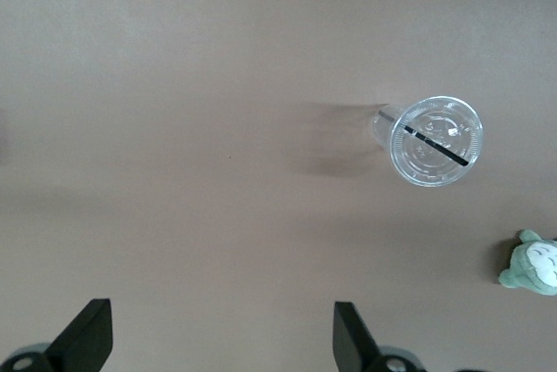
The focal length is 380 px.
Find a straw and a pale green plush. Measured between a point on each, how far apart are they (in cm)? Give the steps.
Straw: at (454, 158), depth ≈ 37.0 cm
Pale green plush: at (538, 264), depth ≈ 52.2 cm
Offset in the image plane ≈ 24.5 cm
Depth offset = 52.2 - 37.0 = 15.2 cm
Distance = √(offset in the image plane² + depth offset²) = √(24.5² + 15.2²) = 28.8 cm
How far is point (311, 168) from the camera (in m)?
0.555
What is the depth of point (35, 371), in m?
0.103
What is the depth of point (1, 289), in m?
0.617
